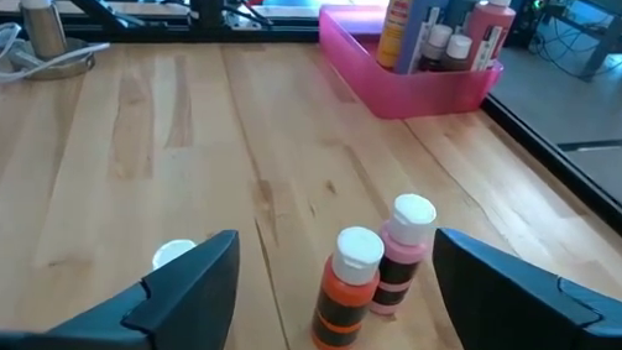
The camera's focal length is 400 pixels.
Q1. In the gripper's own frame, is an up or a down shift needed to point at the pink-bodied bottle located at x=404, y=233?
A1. Down

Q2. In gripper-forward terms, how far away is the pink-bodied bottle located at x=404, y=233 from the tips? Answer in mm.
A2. 131 mm

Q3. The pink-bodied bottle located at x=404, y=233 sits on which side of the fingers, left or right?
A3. Right

